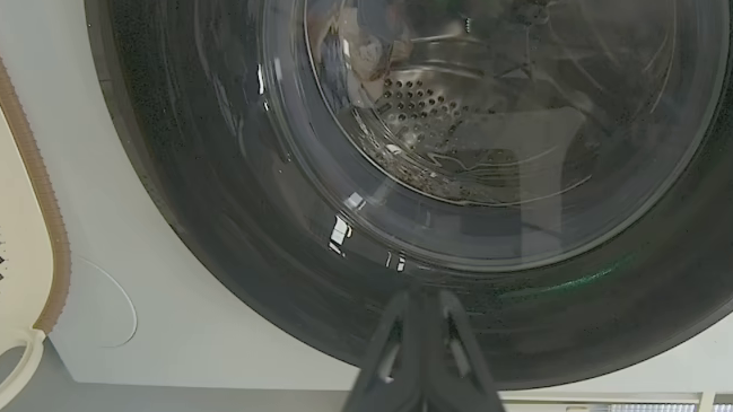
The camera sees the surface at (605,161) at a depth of 35.5 centimeters.
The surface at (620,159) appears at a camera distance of 35.0 centimeters.
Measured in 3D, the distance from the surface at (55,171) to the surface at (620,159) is 41.3 centimeters.
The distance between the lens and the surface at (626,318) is 35.0 centimeters.
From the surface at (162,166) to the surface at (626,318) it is 32.1 centimeters.
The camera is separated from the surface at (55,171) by 44.2 centimeters.
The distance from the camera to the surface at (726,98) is 30.0 centimeters.
